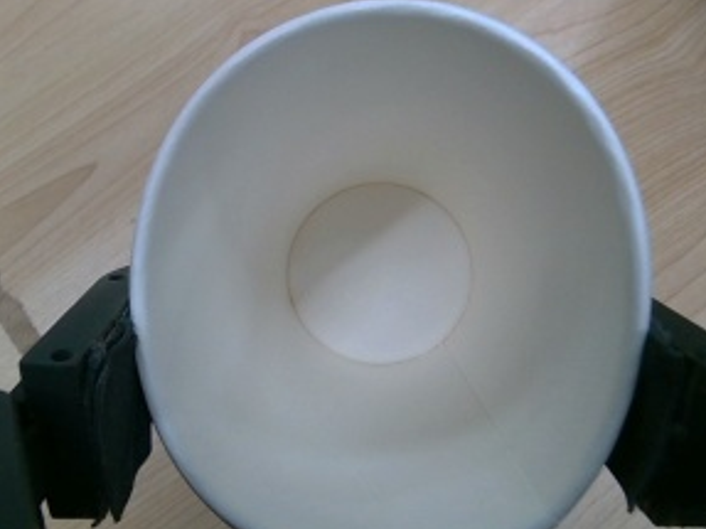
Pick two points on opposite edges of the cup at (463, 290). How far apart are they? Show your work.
Actual size ≈ 7.6 cm
Edges: (131, 290), (648, 290)
Size in the image = 648 - 131 = 517 px
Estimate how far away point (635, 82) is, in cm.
19.8
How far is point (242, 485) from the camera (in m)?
0.082
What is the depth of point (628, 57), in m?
0.200
